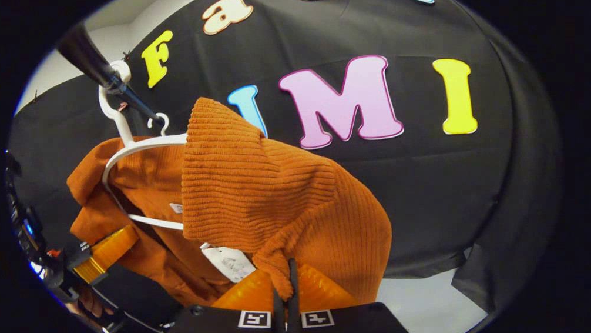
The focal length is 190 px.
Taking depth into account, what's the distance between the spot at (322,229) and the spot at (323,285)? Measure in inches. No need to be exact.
2 in
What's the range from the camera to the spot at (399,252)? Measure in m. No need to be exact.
0.79 m
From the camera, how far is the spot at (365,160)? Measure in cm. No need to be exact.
62 cm
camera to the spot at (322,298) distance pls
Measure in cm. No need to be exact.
8 cm
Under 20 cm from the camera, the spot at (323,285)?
yes
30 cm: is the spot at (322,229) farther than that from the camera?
no
